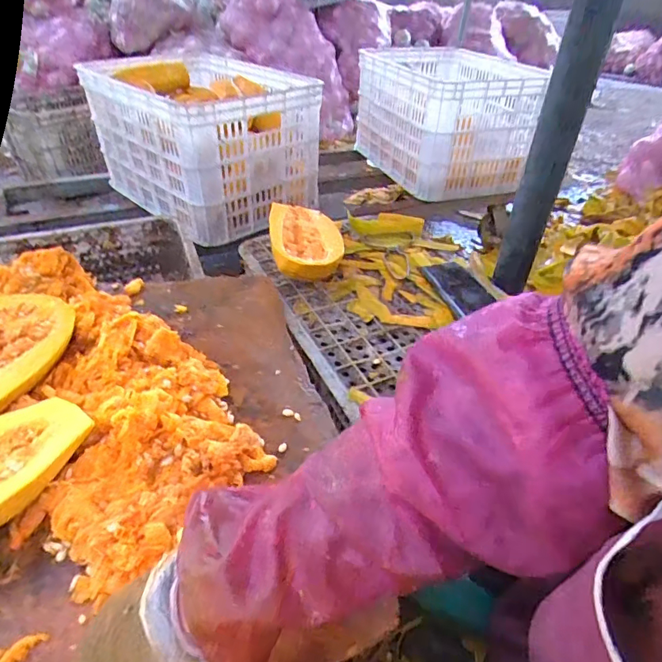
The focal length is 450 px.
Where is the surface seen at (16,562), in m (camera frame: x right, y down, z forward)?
(-0.253, 0.186, 0.366)

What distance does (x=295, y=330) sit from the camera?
649mm

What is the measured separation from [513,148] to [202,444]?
42.96 inches

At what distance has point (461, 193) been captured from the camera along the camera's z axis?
3.854 ft

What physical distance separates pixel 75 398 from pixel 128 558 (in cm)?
19.3

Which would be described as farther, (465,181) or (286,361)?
(465,181)

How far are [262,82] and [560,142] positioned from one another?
0.751m

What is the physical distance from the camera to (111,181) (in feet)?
3.858

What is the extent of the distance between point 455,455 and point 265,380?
0.353 meters

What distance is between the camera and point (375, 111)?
1.277 m

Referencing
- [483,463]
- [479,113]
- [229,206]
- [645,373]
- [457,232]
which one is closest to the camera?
[645,373]

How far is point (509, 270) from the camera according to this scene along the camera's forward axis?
0.755 meters

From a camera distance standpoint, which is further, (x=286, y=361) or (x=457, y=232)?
(x=457, y=232)

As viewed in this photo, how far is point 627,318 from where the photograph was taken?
6.70 inches

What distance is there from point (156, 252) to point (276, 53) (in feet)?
4.957

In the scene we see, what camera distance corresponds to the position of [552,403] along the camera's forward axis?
0.601ft

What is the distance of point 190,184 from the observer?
0.890m

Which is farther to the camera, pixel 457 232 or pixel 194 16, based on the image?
pixel 194 16

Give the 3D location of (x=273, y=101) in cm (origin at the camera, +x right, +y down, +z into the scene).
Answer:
(-11.6, -46.0, 90.9)

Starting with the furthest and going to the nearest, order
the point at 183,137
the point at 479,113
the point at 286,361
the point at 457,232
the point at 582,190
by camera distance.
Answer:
the point at 582,190 → the point at 457,232 → the point at 479,113 → the point at 183,137 → the point at 286,361

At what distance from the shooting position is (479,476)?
0.696 feet

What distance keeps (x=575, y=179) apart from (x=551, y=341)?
187.4cm

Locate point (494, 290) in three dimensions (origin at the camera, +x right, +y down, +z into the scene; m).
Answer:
(0.267, -0.066, 0.742)
